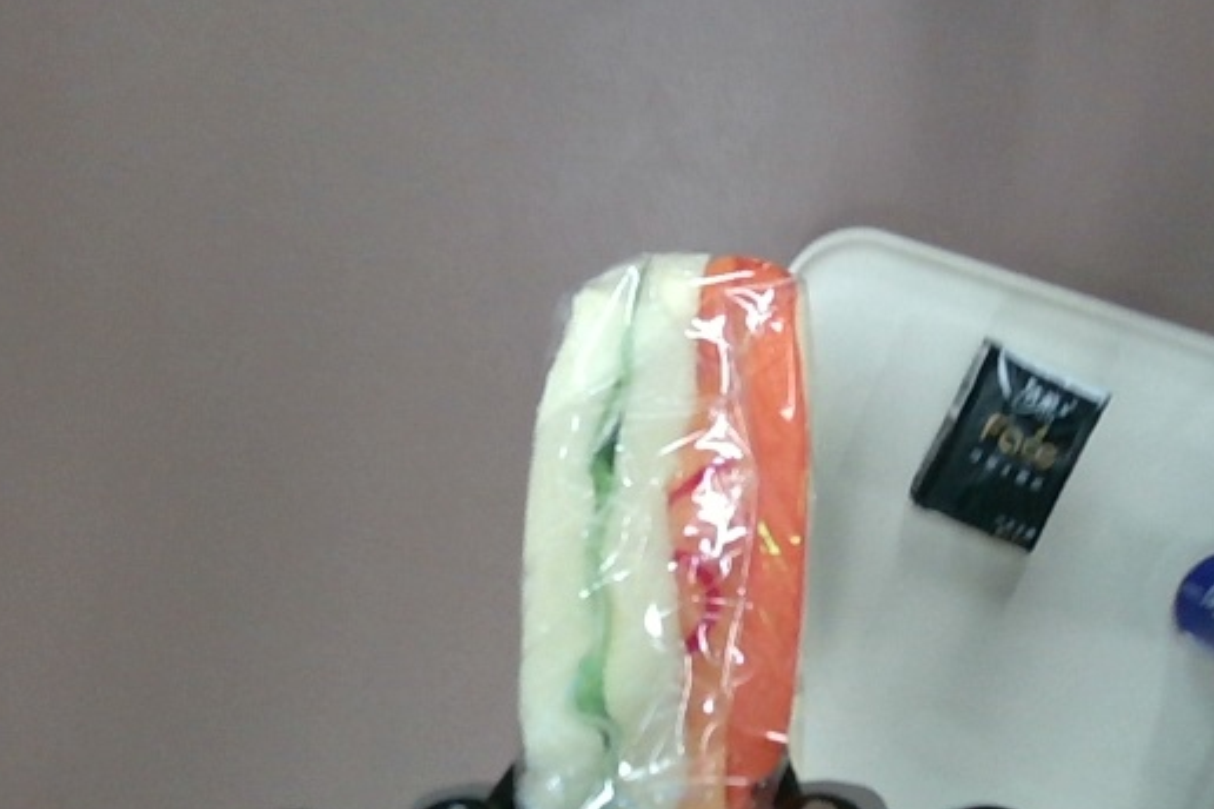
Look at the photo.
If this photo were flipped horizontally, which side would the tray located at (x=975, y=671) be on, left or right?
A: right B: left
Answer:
B
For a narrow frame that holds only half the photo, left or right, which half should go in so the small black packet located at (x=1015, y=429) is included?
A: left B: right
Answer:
B
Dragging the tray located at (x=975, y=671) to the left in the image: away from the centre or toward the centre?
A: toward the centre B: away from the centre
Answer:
A
